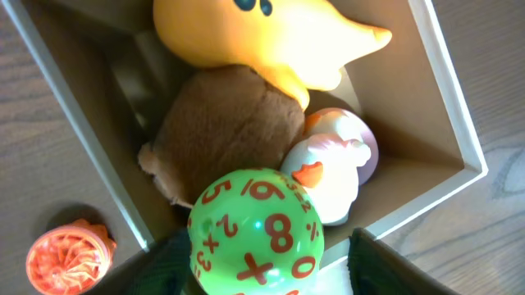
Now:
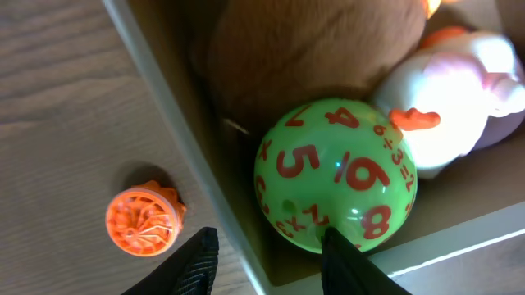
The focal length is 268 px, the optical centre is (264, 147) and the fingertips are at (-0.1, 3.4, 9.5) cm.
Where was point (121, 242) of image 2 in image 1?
[42, 285]
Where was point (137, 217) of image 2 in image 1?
[64, 256]
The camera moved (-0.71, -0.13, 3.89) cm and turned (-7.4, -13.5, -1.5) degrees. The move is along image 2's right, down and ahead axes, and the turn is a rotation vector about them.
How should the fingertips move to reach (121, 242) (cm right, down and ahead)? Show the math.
Same point in image 1: (42, 285)
Lens distortion: small, but the shift is too small to rely on once the turn is undone
Depth by eye ≈ 19.0 cm
Right of the camera = (x - centre x) × depth / focal length = (121 - 264) × 19.0 / 268 = -10.1 cm
Down from the camera = (y - centre y) × depth / focal length = (242 - 147) × 19.0 / 268 = 6.7 cm
From the fingertips = (right, down, depth) - fingertips = (-10.1, 6.7, 19.0) - (-0.1, 3.4, 9.5) = (-10.0, 3.3, 9.5) cm
Between the fingers? no
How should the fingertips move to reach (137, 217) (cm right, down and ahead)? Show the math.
Same point in image 1: (64, 256)
Lens distortion: small, but the shift is too small to rely on once the turn is undone
Depth by eye ≈ 18.4 cm
Right of the camera = (x - centre x) × depth / focal length = (137 - 264) × 18.4 / 268 = -8.7 cm
Down from the camera = (y - centre y) × depth / focal length = (217 - 147) × 18.4 / 268 = 4.8 cm
From the fingertips = (right, down, depth) - fingertips = (-8.7, 4.8, 18.4) - (-0.1, 3.4, 9.5) = (-8.6, 1.4, 8.9) cm
Between the fingers? no
